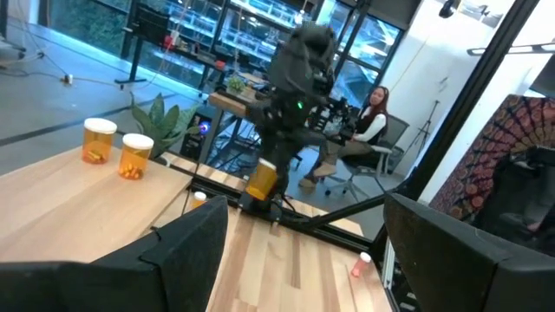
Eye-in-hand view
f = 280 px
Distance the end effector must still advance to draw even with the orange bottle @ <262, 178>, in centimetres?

It's 39.7 centimetres.

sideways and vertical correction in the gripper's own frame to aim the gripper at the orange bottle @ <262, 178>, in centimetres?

Move the gripper 4.6 centimetres to the left and 16.5 centimetres down.

